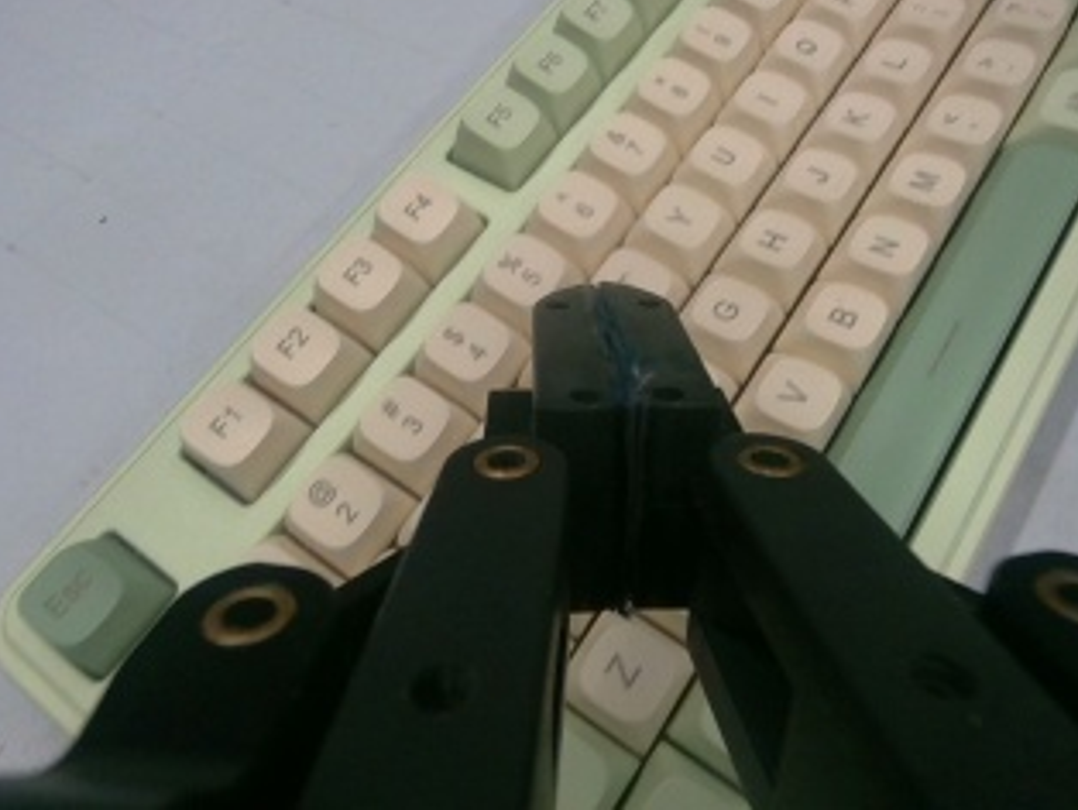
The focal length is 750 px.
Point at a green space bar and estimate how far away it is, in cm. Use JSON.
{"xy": [928, 379], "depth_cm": 13.3}
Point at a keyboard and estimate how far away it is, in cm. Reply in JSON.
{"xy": [853, 163], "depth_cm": 15.4}
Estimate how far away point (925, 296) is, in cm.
14.4
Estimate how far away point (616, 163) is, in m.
0.16
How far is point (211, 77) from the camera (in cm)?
24.2
